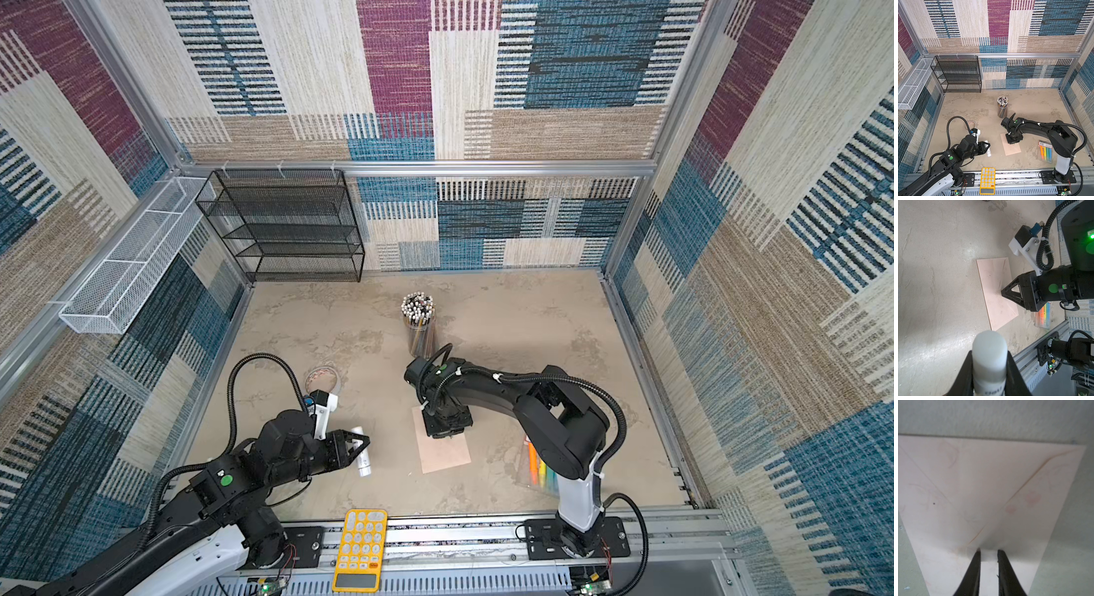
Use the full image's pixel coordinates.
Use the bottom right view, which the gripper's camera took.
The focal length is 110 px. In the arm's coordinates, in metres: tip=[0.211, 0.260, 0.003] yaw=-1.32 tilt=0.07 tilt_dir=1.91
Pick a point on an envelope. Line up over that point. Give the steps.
Envelope: at (970, 481)
Spot straight below the gripper: (988, 559)
Offset right in the picture: about -0.011 m
Offset up in the picture: about 0.066 m
Picture right, in the arm's axes = (cos(yaw), sin(yaw)) = (cos(-1.32), sin(-1.32)) = (0.248, -0.969)
Picture up, in the arm's axes = (-sin(yaw), cos(yaw)) = (0.969, 0.248)
Move = offset right * picture right + offset up * picture up = -0.011 * (0.248, -0.969) + 0.066 * (0.969, 0.248) = (0.061, 0.027) m
New position = tip + move = (0.211, 0.260) + (0.061, 0.027) = (0.272, 0.287) m
Distance to move = sqrt(0.061^2 + 0.027^2) = 0.067 m
Lined up already (within 0.02 m)? 0.067 >= 0.02, so no
